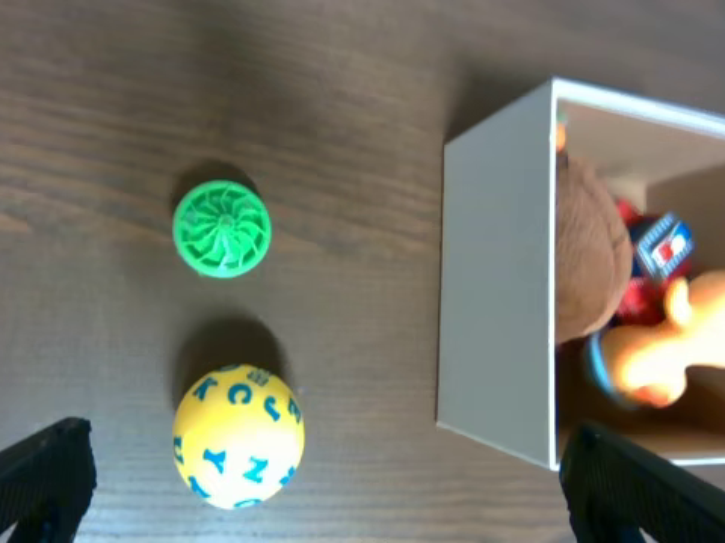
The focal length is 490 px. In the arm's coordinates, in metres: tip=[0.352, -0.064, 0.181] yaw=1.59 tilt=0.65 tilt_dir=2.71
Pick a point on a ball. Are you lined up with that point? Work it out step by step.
Ball: pixel (237, 424)
Spot straight below the gripper: (221, 378)
Error right in the picture ≈ 0.006 m
Error up in the picture ≈ -0.019 m
Picture right, in the arm's axes = (cos(yaw), sin(yaw)) = (cos(1.59), sin(1.59)) = (-0.019, 1.000)
Picture up, in the arm's axes = (-sin(yaw), cos(yaw)) = (-1.000, -0.019)
Move = error right · picture right + error up · picture up = 0.006 · (-0.019, 1.000) + (-0.019) · (-1.000, -0.019) = (0.019, 0.006) m
New position = tip + move = (0.352, -0.064) + (0.019, 0.006) = (0.371, -0.058) m
Length of the move = √(0.019² + 0.006²) = 0.01992 m
Lined up (within 0.02 m)? 0.01992 < 0.02, so yes
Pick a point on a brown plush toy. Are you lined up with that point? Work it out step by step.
Brown plush toy: pixel (594, 246)
Spot straight below the gripper: (221, 378)
Error right in the picture ≈ 0.178 m
Error up in the picture ≈ 0.067 m
Picture right, in the arm's axes = (cos(yaw), sin(yaw)) = (cos(1.59), sin(1.59)) = (-0.019, 1.000)
Picture up, in the arm's axes = (-sin(yaw), cos(yaw)) = (-1.000, -0.019)
Move = error right · picture right + error up · picture up = 0.178 · (-0.019, 1.000) + 0.067 · (-1.000, -0.019) = (-0.070, 0.177) m
New position = tip + move = (0.352, -0.064) + (-0.070, 0.177) = (0.282, 0.113) m
Length of the move = √((-0.070)² + 0.177²) = 0.190 m
Lined up (within 0.02 m)? 0.190 ≥ 0.02, so no
